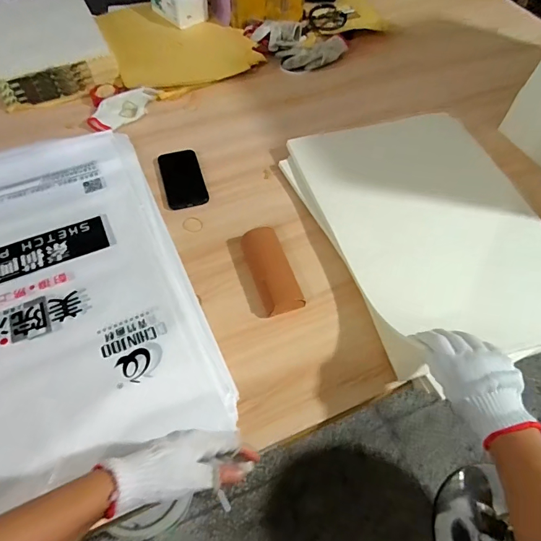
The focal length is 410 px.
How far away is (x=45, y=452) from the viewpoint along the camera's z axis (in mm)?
504

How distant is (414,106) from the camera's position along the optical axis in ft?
3.079

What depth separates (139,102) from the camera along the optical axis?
0.888 metres

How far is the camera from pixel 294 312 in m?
0.652

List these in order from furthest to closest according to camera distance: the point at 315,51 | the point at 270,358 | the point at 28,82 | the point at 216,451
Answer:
the point at 315,51
the point at 28,82
the point at 270,358
the point at 216,451

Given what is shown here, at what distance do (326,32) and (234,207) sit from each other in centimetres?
64.4

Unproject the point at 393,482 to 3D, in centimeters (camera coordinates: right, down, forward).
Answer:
(37.1, 63.8, 122.2)

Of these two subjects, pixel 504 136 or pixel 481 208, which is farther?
pixel 504 136

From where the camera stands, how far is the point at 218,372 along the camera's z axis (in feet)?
1.915

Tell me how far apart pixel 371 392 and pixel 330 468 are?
76.8cm

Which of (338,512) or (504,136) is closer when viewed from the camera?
(504,136)

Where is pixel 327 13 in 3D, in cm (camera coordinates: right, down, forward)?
(15.6, -69.9, 110.4)

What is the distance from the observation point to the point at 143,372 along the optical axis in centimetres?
56.7

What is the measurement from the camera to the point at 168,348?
0.586m

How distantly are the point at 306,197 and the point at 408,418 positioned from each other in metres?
0.905

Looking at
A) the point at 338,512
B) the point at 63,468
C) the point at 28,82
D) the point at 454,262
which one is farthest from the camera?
the point at 338,512

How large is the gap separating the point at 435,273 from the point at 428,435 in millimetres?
844

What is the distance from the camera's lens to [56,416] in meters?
0.530

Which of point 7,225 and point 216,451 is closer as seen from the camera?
point 216,451

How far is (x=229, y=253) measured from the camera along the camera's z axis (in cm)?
70.9

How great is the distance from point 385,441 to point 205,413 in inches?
36.59

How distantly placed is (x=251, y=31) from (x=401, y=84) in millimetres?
397

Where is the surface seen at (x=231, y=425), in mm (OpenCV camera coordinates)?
(-53, 209, 548)
